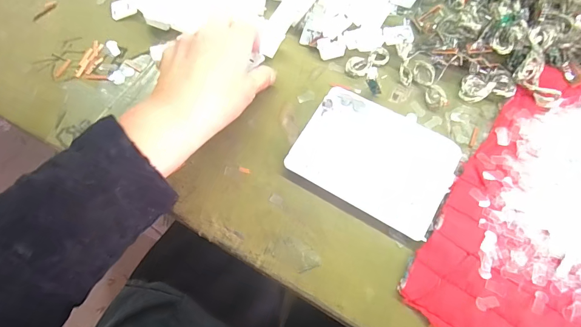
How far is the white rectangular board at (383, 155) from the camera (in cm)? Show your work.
Edges: (307, 121), (444, 198)
Actual size ≈ 13.9 cm
Size in pixels = √((444 - 307)² + (198 - 121)²) = 157 px
Focal length ≈ 340 px
Distance = focal length · actual size / size in pixels = 340 · 13.9 / 157 = 30.1 cm
